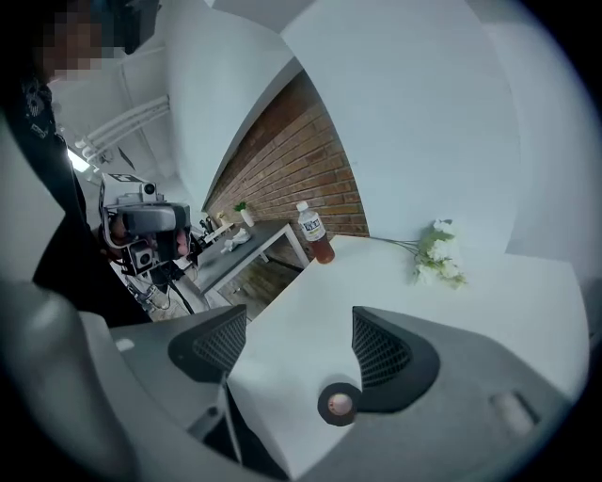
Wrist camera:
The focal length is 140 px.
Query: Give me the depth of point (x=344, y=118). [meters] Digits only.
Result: 0.278
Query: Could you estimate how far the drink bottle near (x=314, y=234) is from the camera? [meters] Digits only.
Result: 0.388
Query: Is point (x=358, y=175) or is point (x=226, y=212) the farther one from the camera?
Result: point (x=226, y=212)
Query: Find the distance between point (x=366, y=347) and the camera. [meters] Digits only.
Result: 0.067
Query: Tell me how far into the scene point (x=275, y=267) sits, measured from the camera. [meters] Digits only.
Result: 1.867
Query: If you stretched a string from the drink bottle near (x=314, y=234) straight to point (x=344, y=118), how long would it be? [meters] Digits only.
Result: 0.314
